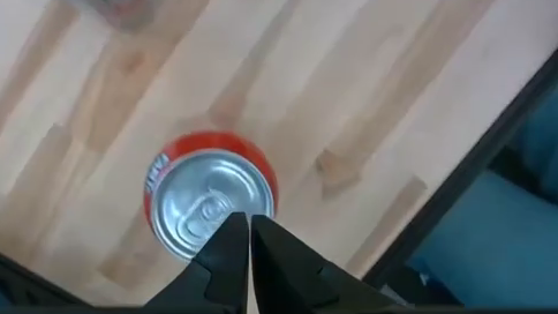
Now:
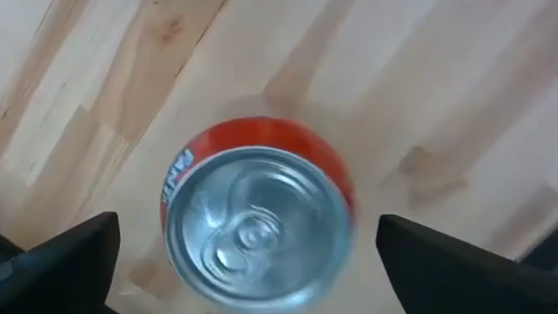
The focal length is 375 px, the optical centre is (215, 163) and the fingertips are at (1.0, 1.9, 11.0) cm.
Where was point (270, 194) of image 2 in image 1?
[222, 182]
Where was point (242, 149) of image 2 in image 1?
[201, 151]
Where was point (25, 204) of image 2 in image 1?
[1, 210]
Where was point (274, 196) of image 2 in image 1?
[225, 184]
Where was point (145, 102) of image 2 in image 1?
[112, 119]
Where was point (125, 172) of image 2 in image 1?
[94, 179]
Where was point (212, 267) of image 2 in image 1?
[183, 234]
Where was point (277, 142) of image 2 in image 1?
[224, 147]
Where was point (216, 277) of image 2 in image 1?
[186, 242]
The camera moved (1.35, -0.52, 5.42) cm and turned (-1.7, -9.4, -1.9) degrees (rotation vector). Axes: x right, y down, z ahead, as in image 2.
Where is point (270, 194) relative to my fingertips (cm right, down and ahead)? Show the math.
In image 1: (222, 182)
Lens distortion: small
With the camera's turn undone = (222, 182) rotated by (1.7, 9.4, 1.9) degrees = (284, 172)
Shift in y = 172 - 194 = -22 px
Pixels from centre = 172 - 163 = 9 px
Depth = (focal length * move down - pixels from centre * move ahead) / shift = (375 * (-0.52) - 9 * 5.42) / (-22) = (-195 - 48.78) / (-22) = -243.78 / (-22) = 11.1 cm
Right of the camera = (x - centre x) * depth / focal length = (270 - 215) * 11.1 / 375 = 1.6 cm
Down from the camera = (y - centre y) * depth / focal length = (194 - 163) * 11.1 / 375 = 0.9 cm
Offset = (right, down, depth) - fingertips = (1.6, 0.9, 11.1) - (1.0, 1.9, 11.0) = (0.6, -1.0, 0.1) cm
Would closing now pinch that exact spot? yes
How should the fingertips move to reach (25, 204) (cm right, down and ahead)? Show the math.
In image 1: (1, 210)
Lens distortion: small
With the camera's turn undone = (1, 210) rotated by (1.7, 9.4, 1.9) degrees = (76, 190)
Shift in x = 76 - 25 = 51 px
Pixels from centre = 76 - 215 = -139 px
Depth = (focal length * move right - pixels from centre * move ahead) / shift = (375 * 1.35 - (-139) * 5.42) / 51 = (506.25 - (-753.38)) / 51 = 1259.63 / 51 = 24.7 cm
Right of the camera = (x - centre x) * depth / focal length = (25 - 215) * 24.7 / 375 = -12.5 cm
Down from the camera = (y - centre y) * depth / focal length = (204 - 163) * 24.7 / 375 = 2.7 cm
Offset = (right, down, depth) - fingertips = (-12.5, 2.7, 24.7) - (1.0, 1.9, 11.0) = (-13.5, 0.8, 13.7) cm
Would closing now pinch that exact spot? no
